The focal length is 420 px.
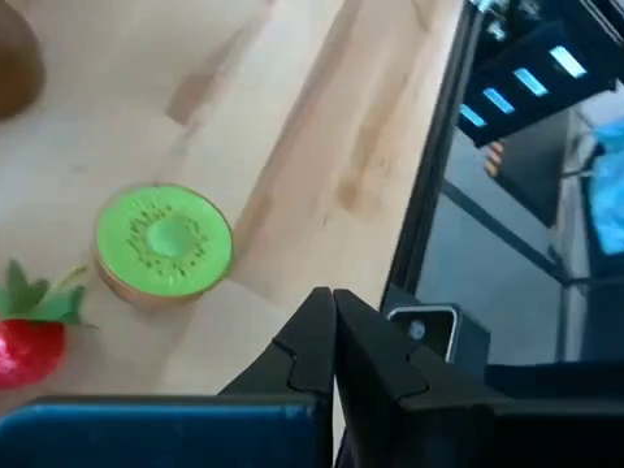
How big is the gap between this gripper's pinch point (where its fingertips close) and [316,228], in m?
0.12

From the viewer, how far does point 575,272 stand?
1.94 m

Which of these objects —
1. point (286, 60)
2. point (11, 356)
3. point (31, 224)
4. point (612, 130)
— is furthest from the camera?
point (612, 130)

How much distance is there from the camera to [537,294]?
1.77 meters

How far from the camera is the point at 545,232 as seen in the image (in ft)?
6.27

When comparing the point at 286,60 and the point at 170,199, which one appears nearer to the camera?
the point at 170,199

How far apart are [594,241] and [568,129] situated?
0.67 metres

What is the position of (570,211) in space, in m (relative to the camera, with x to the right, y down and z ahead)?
(1.225, -0.108, 2.064)

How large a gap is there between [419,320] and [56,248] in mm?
166

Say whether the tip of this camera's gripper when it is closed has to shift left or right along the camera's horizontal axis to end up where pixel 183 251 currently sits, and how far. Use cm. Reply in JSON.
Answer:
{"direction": "left", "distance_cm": 5.2}

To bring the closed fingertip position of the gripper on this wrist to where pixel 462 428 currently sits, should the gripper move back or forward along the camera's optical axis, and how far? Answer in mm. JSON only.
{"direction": "back", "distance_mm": 69}

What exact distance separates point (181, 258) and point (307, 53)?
16.2cm

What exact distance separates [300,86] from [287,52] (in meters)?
0.02

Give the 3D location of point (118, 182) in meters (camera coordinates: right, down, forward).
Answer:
(-0.084, -0.022, 0.179)

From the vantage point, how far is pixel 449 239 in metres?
1.56

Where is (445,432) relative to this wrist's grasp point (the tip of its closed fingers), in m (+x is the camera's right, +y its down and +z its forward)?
(0.010, 0.000, -0.066)

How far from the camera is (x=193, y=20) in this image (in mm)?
218

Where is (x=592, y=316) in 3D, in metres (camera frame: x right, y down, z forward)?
(1.175, 0.348, 1.821)

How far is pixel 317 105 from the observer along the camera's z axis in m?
0.25

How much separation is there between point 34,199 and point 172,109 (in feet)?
0.24

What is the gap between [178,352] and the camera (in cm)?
17.7

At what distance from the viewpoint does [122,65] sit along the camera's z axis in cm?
19.2

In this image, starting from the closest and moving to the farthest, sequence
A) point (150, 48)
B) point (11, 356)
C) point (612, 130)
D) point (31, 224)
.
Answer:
point (11, 356) → point (31, 224) → point (150, 48) → point (612, 130)

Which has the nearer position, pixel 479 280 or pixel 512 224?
pixel 479 280

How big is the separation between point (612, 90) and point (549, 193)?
1.69m

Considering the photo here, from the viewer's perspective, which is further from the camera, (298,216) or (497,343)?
(497,343)

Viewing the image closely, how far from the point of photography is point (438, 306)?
20.5 centimetres
